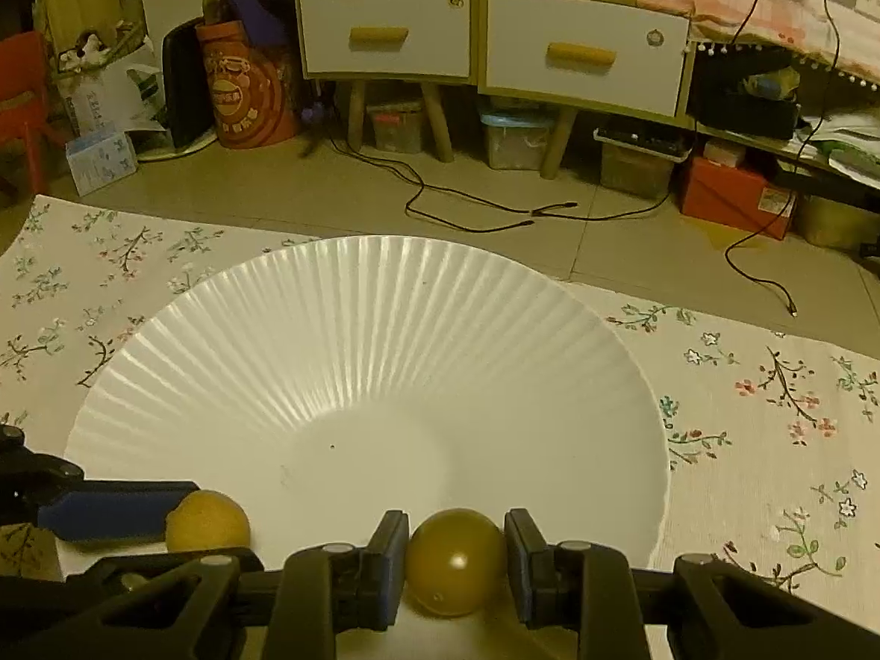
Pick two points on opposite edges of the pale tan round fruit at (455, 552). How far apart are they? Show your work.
Physical size ≈ 2.9 cm
Endpoints: (455, 508), (455, 616)
Size in the image = 616 − 508 = 108 px
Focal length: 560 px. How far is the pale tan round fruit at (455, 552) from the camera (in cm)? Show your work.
Depth = focal length × physical size / size in the image = 560 × 2.9 / 108 = 15.0 cm
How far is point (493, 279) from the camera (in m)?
0.23
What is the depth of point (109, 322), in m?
0.27
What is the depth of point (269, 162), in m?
1.16
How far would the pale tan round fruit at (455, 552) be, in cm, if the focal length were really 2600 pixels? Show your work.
Depth = focal length × physical size / size in the image = 2600 × 2.9 / 108 = 69.8 cm
